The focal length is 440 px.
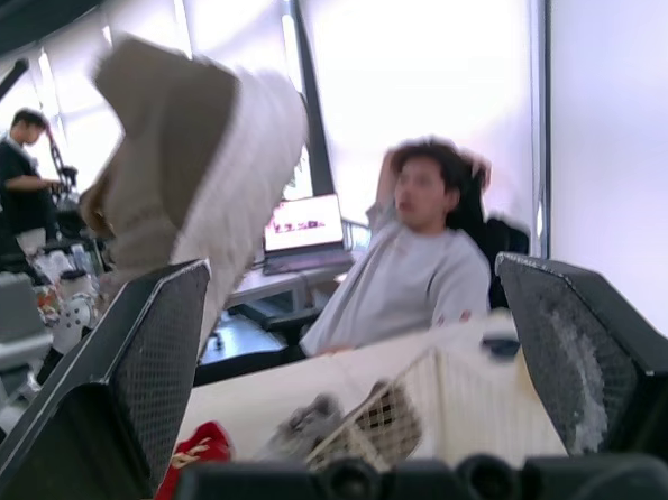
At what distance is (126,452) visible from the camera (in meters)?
0.065

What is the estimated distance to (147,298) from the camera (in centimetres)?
7.3

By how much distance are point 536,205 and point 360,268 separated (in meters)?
0.473

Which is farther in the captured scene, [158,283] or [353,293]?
[353,293]

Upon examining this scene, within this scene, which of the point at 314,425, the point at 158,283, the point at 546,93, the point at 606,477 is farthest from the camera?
the point at 546,93

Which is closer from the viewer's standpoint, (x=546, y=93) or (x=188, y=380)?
(x=188, y=380)

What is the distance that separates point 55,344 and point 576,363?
1.573 feet

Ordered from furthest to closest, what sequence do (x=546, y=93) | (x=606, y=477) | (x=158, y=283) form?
(x=546, y=93)
(x=158, y=283)
(x=606, y=477)

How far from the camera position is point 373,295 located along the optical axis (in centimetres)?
109.9

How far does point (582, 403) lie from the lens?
70 mm

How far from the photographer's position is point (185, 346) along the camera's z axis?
0.087 meters

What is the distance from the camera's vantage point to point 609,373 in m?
0.064

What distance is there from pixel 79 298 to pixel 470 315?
0.844m

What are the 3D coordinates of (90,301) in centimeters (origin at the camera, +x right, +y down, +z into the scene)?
(-25.2, 5.3, 44.5)

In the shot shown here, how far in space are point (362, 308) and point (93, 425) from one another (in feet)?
3.460

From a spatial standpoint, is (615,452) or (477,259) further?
(477,259)

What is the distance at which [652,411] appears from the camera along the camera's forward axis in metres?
0.060

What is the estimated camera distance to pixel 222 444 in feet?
1.764

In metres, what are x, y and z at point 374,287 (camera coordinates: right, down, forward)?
(0.102, 0.094, 1.107)

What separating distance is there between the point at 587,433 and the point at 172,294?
75 millimetres

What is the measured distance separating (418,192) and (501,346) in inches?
19.08

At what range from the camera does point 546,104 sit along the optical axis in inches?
40.11

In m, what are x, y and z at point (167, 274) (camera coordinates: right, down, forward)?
(-0.033, 0.005, 0.085)
